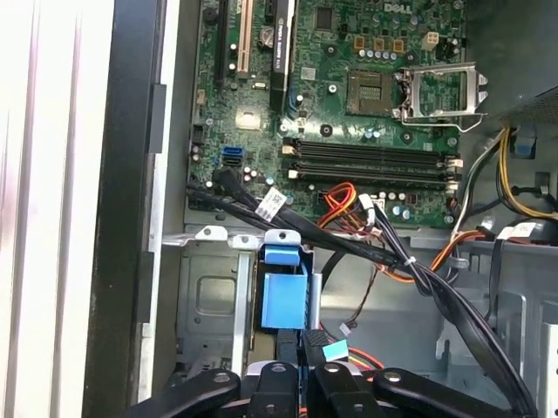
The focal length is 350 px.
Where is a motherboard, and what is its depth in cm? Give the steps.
Position in the image: (305, 87)
Opposite edges: (194, 104), (444, 114)
Size in pixels = √((444 - 194)² + (114 - 104)²) = 250 px
Actual size ≈ 22.1 cm
Depth = focal length × actual size / size in pixels = 350 × 22.1 / 250 = 30.9 cm
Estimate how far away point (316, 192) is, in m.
0.308
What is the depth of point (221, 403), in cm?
9.8
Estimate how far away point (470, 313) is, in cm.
23.1
